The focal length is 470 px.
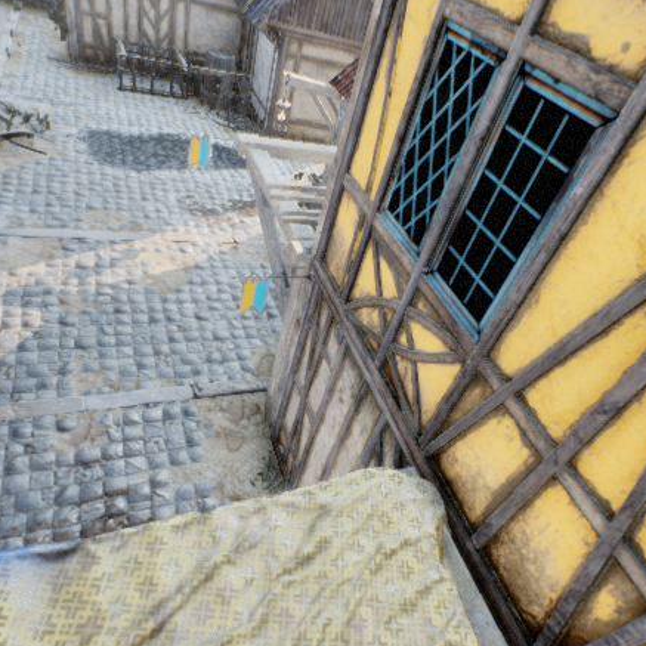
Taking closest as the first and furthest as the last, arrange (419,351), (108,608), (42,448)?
(108,608), (419,351), (42,448)

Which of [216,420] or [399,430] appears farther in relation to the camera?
[216,420]

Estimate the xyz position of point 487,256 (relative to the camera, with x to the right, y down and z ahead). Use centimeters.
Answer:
(94, -37, 265)

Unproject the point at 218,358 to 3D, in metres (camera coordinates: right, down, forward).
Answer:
(-1.66, 0.59, 7.69)

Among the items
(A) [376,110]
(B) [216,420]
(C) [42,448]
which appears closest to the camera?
(A) [376,110]

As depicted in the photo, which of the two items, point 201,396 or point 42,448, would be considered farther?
point 201,396

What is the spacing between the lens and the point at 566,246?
2.16 m

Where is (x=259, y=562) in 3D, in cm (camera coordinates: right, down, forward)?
(-32, 124, 242)

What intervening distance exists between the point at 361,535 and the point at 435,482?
2.37 ft

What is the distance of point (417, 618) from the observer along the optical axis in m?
2.36

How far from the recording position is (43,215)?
31.0 ft

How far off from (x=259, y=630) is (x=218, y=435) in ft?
15.0

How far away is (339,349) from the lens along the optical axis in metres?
4.58

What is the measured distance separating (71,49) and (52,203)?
8716 millimetres

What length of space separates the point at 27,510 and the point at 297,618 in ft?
14.5

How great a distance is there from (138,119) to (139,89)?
6.57ft

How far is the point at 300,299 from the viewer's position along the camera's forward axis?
542cm

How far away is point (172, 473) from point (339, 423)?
2.63 meters

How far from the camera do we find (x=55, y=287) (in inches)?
317

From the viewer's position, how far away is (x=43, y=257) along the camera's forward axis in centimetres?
854

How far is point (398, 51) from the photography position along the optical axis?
11.1ft

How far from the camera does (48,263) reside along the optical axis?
8.44 metres

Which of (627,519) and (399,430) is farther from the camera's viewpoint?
(399,430)
